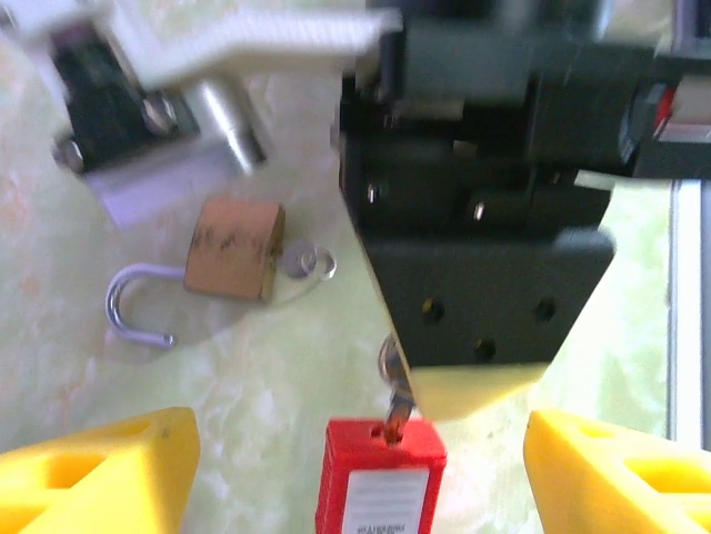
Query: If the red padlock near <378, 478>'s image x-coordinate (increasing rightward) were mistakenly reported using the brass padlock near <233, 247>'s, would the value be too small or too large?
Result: too small
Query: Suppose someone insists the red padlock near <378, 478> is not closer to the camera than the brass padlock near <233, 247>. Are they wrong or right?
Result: wrong
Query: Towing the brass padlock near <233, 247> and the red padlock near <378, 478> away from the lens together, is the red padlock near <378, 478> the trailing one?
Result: yes
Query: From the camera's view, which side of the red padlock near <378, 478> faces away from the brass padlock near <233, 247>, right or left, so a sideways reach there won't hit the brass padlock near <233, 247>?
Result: right
